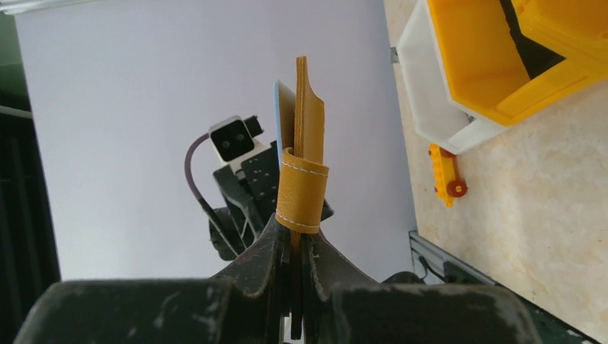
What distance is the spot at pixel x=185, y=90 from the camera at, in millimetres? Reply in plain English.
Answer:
The spot at pixel x=185, y=90 lies at roughly 790 mm from the camera.
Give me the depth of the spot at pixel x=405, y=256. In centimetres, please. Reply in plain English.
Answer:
Relative to the camera, the spot at pixel x=405, y=256 sits at a depth of 80.2 cm.
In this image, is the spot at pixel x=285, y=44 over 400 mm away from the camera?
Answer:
Yes
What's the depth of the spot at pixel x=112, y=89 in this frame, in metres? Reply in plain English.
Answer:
The estimated depth of the spot at pixel x=112, y=89 from the camera is 0.788 m.
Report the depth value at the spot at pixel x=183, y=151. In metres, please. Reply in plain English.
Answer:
From the viewpoint of this photo, the spot at pixel x=183, y=151 is 0.793 m away.
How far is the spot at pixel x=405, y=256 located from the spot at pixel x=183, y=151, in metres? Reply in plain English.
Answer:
Taking depth into account, the spot at pixel x=405, y=256 and the spot at pixel x=183, y=151 are 0.632 m apart.
